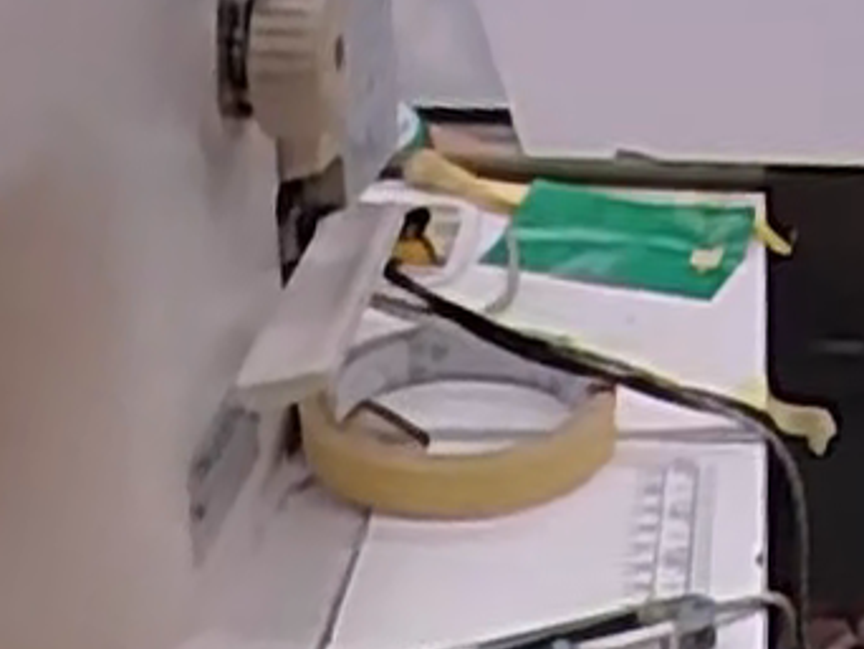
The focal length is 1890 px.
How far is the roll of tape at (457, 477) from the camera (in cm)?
55.5
